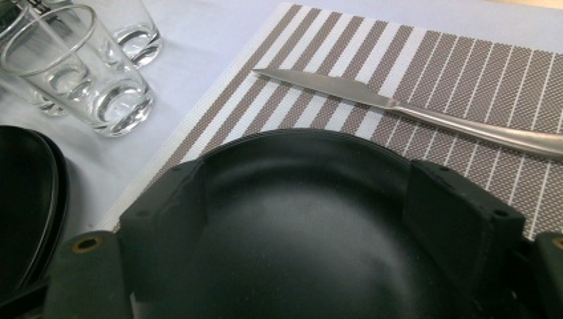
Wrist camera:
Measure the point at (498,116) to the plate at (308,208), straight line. Approximately 14.3 cm
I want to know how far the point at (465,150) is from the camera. Approximately 18.7 cm
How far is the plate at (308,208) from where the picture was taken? Approximately 18.1 cm
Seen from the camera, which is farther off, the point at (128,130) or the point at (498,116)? The point at (128,130)
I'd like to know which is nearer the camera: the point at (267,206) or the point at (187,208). The point at (187,208)
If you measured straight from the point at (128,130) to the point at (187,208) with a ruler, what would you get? Approximately 21.3 cm
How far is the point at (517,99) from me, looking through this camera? Approximately 19.7 cm
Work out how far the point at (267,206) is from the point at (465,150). Approximately 13.4 cm
